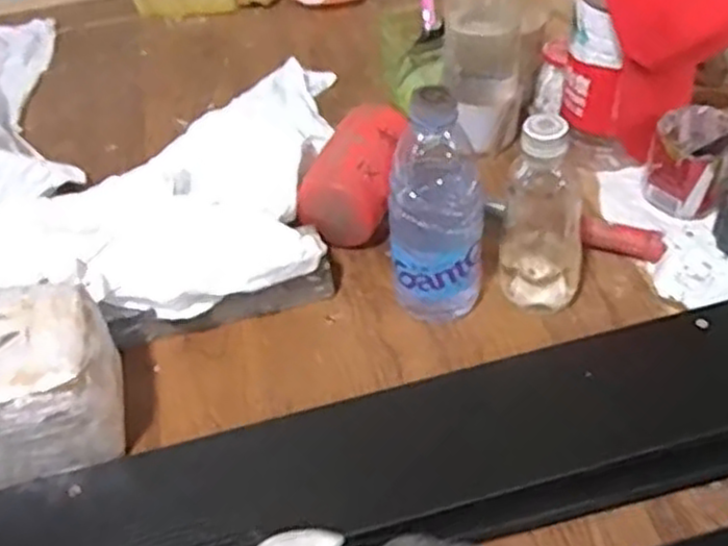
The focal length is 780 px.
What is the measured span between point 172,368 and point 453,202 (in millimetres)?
258

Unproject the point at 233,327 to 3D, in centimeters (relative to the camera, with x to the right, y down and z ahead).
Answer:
(-10.8, 4.5, 64.4)

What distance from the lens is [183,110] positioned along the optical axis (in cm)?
89.0

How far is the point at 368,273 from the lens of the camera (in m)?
0.682

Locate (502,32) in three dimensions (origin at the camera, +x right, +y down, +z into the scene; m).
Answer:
(0.128, -0.221, 0.719)

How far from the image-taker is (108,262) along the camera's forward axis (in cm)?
62.9

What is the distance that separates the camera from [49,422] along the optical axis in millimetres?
502

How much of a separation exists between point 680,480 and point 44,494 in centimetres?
40.9

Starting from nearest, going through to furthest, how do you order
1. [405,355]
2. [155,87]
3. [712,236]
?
1. [405,355]
2. [712,236]
3. [155,87]

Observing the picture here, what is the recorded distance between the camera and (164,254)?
2.092 feet

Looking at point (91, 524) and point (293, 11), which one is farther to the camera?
point (293, 11)

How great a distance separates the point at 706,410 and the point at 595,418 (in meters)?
0.073

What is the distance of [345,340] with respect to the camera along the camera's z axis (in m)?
0.624

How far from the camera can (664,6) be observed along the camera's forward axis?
596 mm

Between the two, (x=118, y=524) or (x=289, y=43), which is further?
(x=289, y=43)

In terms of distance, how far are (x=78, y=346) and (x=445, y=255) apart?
26.3 centimetres

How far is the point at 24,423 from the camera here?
19.54 inches

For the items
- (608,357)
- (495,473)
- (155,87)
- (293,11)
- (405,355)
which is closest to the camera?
(495,473)

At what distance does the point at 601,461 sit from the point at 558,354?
0.280 ft

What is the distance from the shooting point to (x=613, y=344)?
55.6cm

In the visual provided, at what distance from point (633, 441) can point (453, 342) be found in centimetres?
16.5

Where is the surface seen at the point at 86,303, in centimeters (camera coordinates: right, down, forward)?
(-19.5, 2.2, 54.9)

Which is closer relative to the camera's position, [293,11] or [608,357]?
[608,357]
